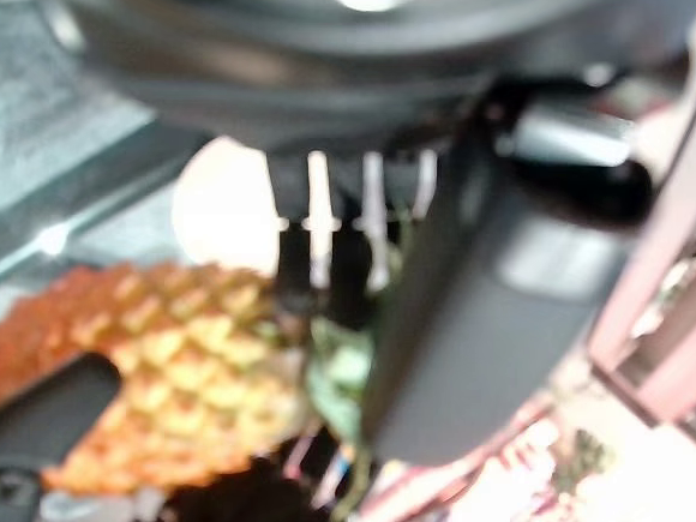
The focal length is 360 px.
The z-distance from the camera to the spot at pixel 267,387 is 160 millimetres.
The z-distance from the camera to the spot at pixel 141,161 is 349 millimetres.
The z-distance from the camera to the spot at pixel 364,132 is 67 millimetres.
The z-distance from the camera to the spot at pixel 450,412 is 82 millimetres.
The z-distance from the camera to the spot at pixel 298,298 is 136 millimetres.
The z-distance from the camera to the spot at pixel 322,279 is 162 millimetres.
